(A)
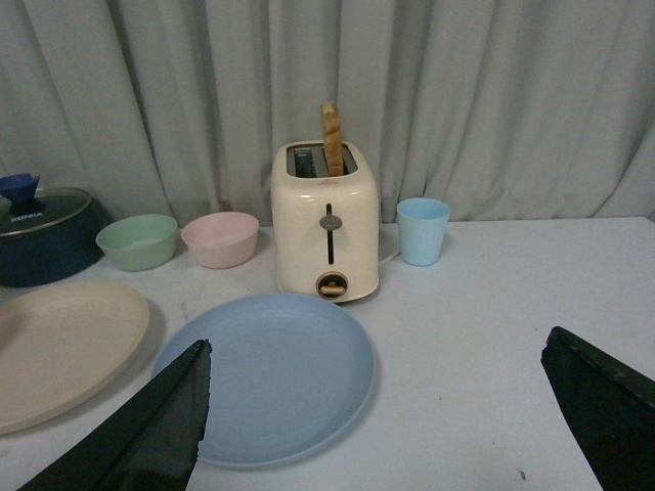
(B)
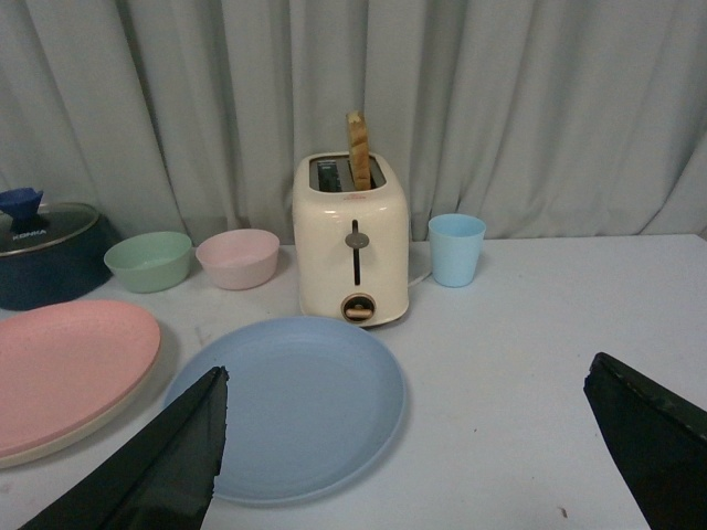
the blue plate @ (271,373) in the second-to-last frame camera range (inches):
16.9
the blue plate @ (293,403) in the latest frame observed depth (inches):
16.9
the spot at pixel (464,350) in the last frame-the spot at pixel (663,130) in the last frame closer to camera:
spot at pixel (464,350) in the last frame
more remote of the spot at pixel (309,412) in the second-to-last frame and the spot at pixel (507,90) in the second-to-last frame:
spot at pixel (507,90) in the second-to-last frame
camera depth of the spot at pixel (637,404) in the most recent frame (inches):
3.3
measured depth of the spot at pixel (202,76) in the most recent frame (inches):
22.1
